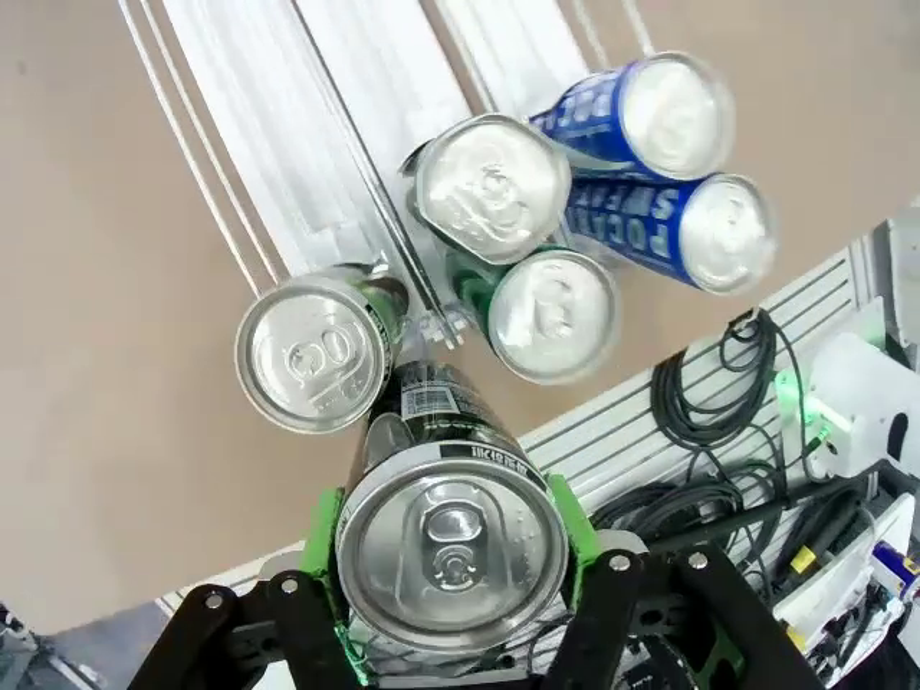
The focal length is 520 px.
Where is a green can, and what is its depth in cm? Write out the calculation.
Position in the image: (548, 312)
Edge pixels: (532, 254), (540, 383)
Size in pixels = sqrt((540 - 532)^2 + (383 - 254)^2) = 129 px
Physical size: about 4.9 cm
Distance = focal length * physical size / size in pixels = 520 * 4.9 / 129 = 19.8 cm
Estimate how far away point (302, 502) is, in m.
0.35
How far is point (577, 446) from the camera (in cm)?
54.8
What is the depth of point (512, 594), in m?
0.11
